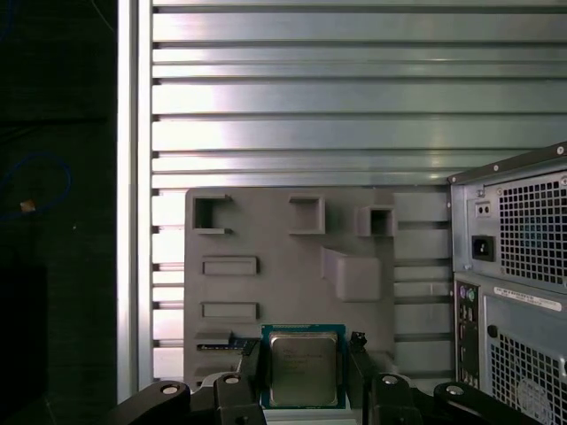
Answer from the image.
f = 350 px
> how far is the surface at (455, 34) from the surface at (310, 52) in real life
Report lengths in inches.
Looks like 6.4in.
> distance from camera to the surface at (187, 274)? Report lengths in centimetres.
The surface at (187, 274) sits about 36.4cm away.
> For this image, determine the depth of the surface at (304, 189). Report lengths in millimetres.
The camera is 375mm from the surface at (304, 189).
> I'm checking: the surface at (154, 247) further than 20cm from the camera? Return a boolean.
True
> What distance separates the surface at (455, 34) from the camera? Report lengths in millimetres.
Estimated at 383mm.
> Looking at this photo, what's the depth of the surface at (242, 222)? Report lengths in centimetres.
36.8cm.
